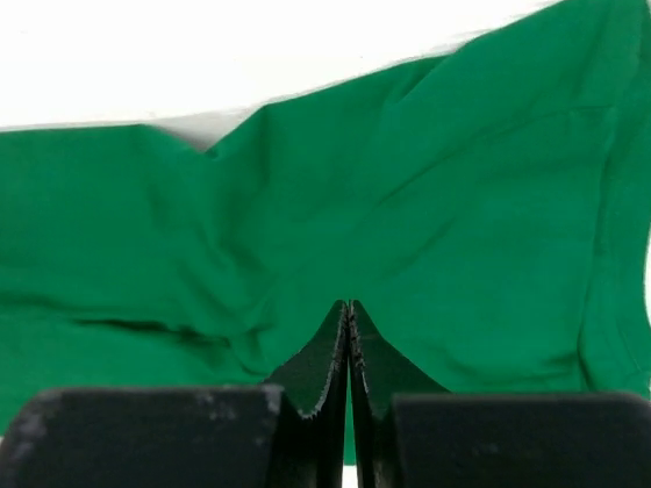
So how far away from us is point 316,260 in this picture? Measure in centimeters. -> It's roughly 24cm from the lens.
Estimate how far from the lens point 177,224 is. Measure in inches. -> Roughly 10in.
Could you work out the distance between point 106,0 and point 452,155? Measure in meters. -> About 0.17m.
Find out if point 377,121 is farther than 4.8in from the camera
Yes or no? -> yes
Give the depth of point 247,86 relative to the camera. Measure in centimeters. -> About 22cm from the camera.
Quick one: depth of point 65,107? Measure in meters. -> Its depth is about 0.24m.
